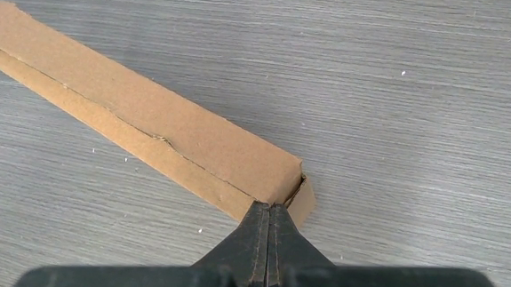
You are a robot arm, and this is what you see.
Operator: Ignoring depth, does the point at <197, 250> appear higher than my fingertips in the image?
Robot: No
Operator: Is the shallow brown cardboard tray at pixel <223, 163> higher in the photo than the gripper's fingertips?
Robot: Yes
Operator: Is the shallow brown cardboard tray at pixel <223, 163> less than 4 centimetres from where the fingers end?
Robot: Yes
